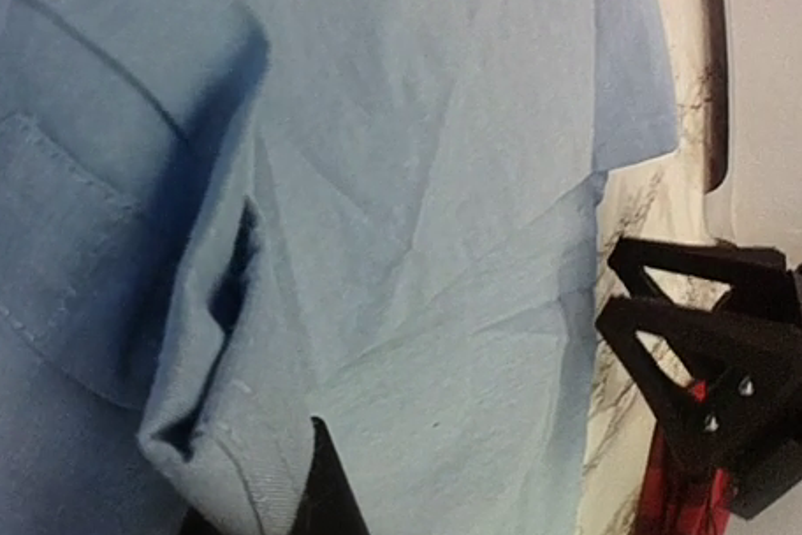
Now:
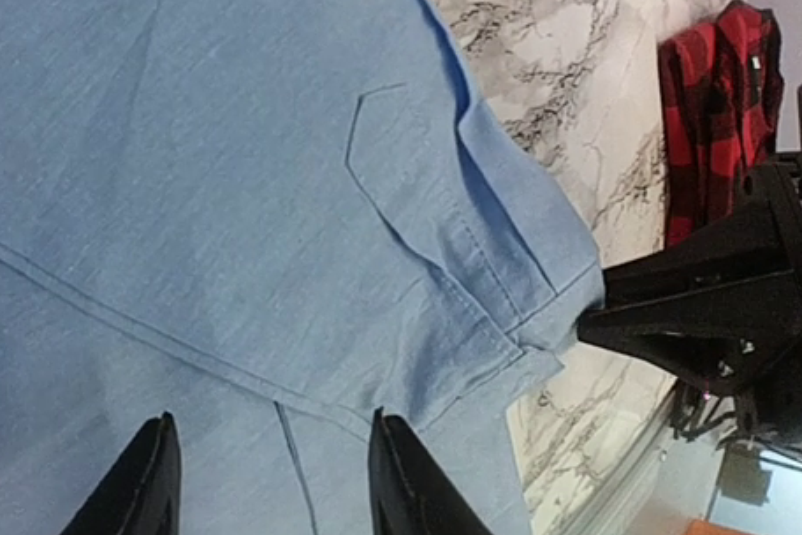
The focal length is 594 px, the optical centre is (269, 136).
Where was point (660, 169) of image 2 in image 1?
[630, 519]
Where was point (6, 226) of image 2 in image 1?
out of view
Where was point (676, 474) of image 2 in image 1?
out of view
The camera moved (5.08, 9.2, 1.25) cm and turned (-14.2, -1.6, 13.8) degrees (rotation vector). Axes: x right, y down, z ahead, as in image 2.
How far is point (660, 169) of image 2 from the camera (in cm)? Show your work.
Match in image 1: (630, 519)
Lens distortion: too large to triangulate
Depth by eye ≈ 31.2 cm
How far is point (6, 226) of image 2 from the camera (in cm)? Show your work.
Match in image 1: out of view, so can't triangulate
Depth by eye ≈ 11.9 cm
